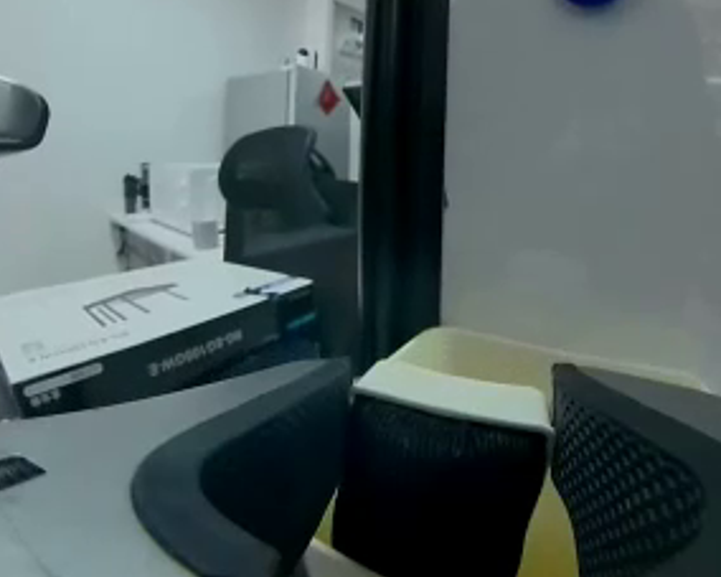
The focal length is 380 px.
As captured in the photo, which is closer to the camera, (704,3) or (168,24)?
(704,3)

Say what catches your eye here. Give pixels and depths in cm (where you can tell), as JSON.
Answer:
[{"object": "eraser", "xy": [445, 507]}, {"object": "pale yellow whiteboard box", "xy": [524, 354], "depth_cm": 15.9}]

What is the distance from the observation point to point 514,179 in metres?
0.14

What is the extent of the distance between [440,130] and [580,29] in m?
0.08

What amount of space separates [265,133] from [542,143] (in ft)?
2.49

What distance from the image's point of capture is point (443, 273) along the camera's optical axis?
17.9 centimetres

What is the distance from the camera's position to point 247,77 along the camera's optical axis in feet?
6.72

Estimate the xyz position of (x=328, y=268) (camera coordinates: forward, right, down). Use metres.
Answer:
(0.725, -0.058, -0.036)

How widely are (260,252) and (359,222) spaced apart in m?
0.78

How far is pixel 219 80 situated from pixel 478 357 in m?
2.56

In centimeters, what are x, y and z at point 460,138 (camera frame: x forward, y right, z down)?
(15.5, 4.3, -6.5)

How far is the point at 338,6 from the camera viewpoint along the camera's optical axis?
2.33 m

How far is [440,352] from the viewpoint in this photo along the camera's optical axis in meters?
0.18

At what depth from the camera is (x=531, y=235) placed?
0.15 m

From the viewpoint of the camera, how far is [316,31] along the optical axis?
2.38 metres

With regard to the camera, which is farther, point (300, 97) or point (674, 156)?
point (300, 97)

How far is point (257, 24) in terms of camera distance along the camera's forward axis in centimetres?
219.2

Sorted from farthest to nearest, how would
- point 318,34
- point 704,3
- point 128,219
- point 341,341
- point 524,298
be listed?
point 318,34 > point 128,219 > point 341,341 > point 524,298 > point 704,3
